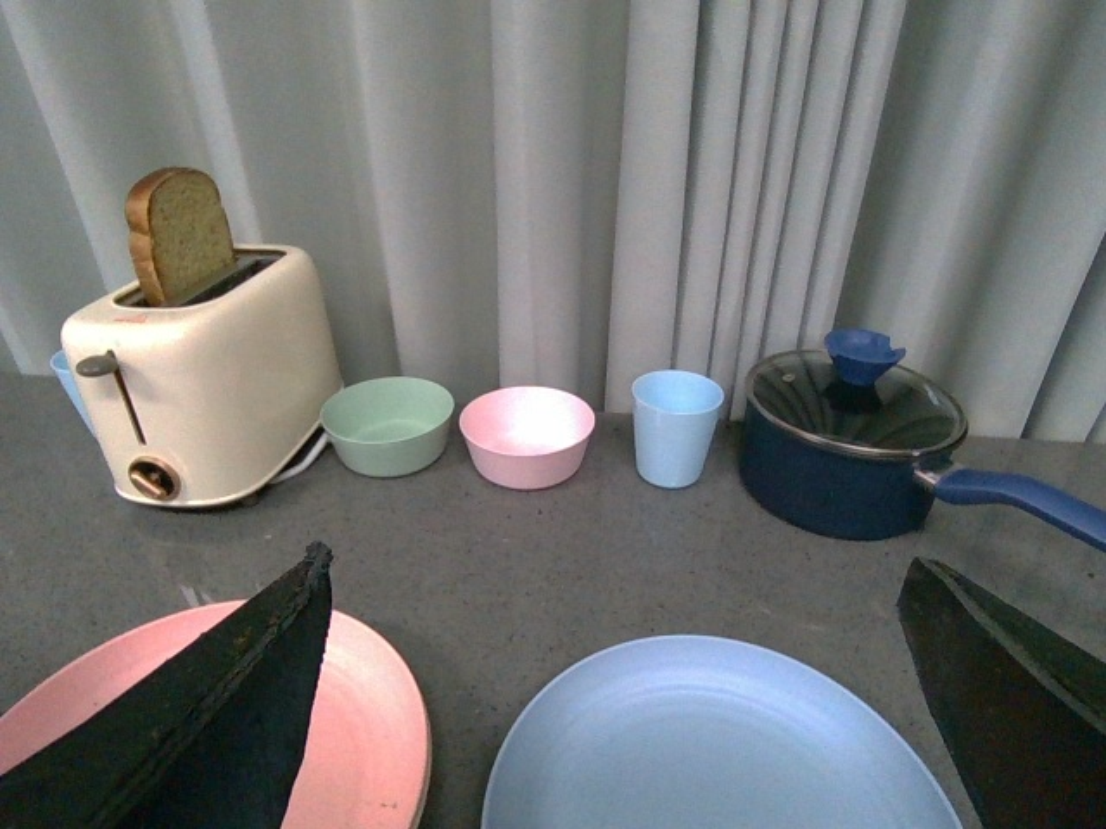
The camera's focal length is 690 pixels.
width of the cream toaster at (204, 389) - 0.206 m
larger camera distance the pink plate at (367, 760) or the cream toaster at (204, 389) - The cream toaster
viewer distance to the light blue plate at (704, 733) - 0.379 m
